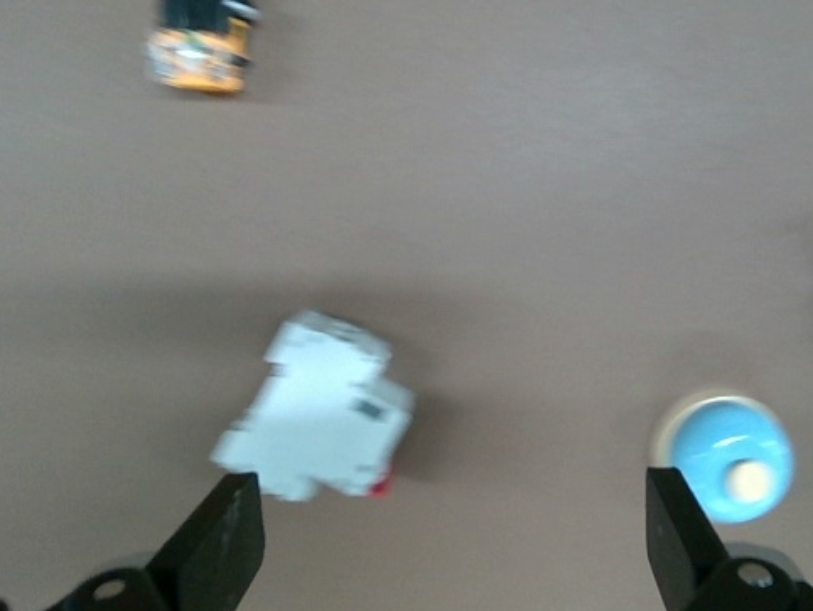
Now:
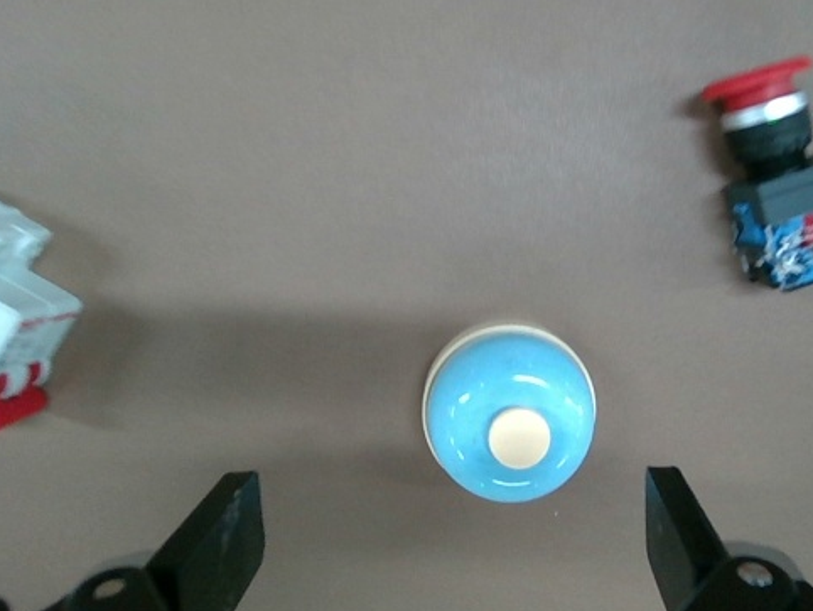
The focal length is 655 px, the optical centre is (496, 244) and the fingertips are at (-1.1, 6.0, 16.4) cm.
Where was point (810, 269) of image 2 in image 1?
out of view
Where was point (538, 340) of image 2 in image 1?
[743, 406]
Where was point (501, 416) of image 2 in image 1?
[734, 467]
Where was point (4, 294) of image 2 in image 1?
[391, 401]
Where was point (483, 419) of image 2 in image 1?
[718, 469]
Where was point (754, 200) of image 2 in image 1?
out of view
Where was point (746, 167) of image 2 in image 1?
out of view
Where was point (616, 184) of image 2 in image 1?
[786, 285]
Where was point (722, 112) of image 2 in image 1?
out of view
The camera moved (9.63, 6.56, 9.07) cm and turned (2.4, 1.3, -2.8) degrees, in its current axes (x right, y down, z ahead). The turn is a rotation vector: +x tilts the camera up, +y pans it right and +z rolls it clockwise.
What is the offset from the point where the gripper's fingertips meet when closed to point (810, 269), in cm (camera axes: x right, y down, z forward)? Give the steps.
In image 1: out of view, so can't triangulate
Estimated depth ≈ 22.3 cm
Right of the camera = (x - centre x) · depth / focal length = (810 - 496) · 22.3 / 655 = 10.7 cm
Down from the camera = (y - centre y) · depth / focal length = (269 - 244) · 22.3 / 655 = 0.9 cm
Offset = (right, down, depth) - fingertips = (10.7, 0.9, 22.3) - (-1.1, 6.0, 16.4) = (11.8, -5.1, 5.9) cm
Is that point where the fingertips would close? no
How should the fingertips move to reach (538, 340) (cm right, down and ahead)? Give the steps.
In image 1: (743, 406)
Lens distortion: small
With the camera's turn undone = (743, 406) rotated by (-2.4, -1.3, 2.8) degrees = (720, 446)
Shift in x = 720 - 538 = 182 px
Pixels from centre = 720 - 496 = 224 px
Depth = (focal length · move right - pixels from centre · move ahead) / shift = (655 · 9.63 - 224 · 9.07) / 182 = (6307.65 - 2031.68) / 182 = 4275.97 / 182 = 23.5 cm
Right of the camera = (x - centre x) · depth / focal length = (538 - 496) · 23.5 / 655 = 1.5 cm
Down from the camera = (y - centre y) · depth / focal length = (340 - 244) · 23.5 / 655 = 3.4 cm
Offset = (right, down, depth) - fingertips = (1.5, 3.4, 23.5) - (-1.1, 6.0, 16.4) = (2.6, -2.6, 7.1) cm
Is that point where the fingertips would close? no
